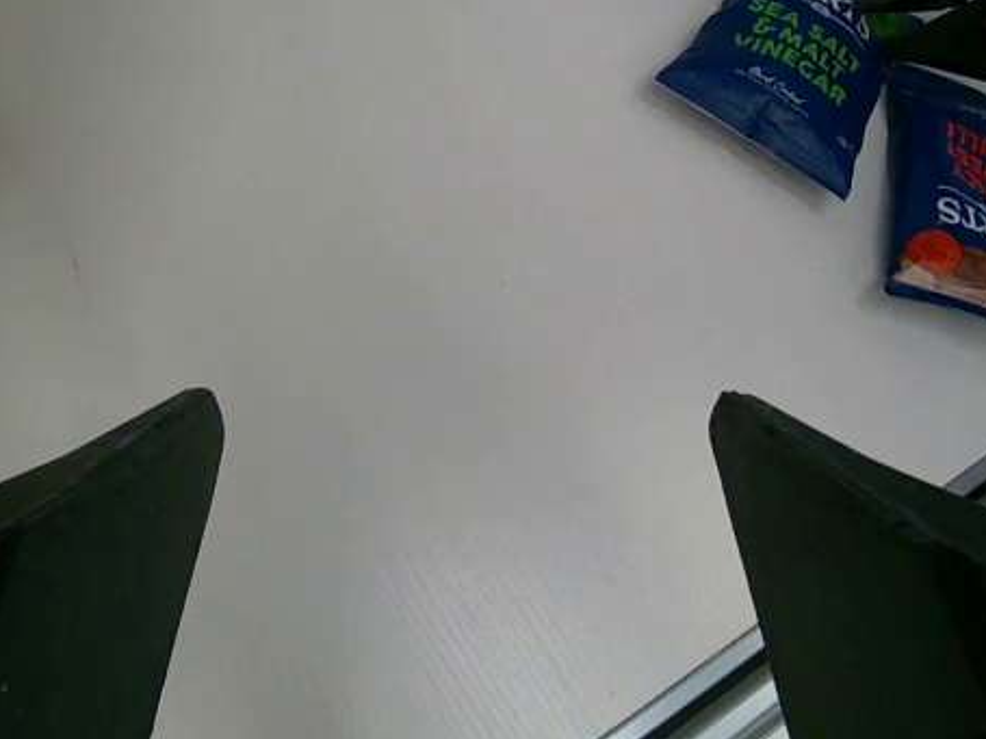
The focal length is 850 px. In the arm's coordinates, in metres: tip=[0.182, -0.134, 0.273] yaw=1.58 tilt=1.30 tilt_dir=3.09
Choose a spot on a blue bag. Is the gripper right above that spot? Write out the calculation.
Blue bag: pixel (785, 66)
Where the gripper would land: (361, 577)
Offset right in the image: about 0.239 m
Offset up in the image: about 0.304 m
Image right, in the arm's axes = (cos(yaw), sin(yaw)) = (cos(1.58), sin(1.58)) = (-0.009, 1.000)
Image up, in the arm's axes = (-sin(yaw), cos(yaw)) = (-1.000, -0.009)
Move = offset right * image right + offset up * image up = 0.239 * (-0.009, 1.000) + 0.304 * (-1.000, -0.009) = (-0.306, 0.236) m
Goal = tip + move = (0.182, -0.134) + (-0.306, 0.236) = (-0.124, 0.102) m
Distance to move = sqrt((-0.306)^2 + 0.236^2) = 0.386 m
Lined up (within 0.02 m)? 0.386 >= 0.02, so no
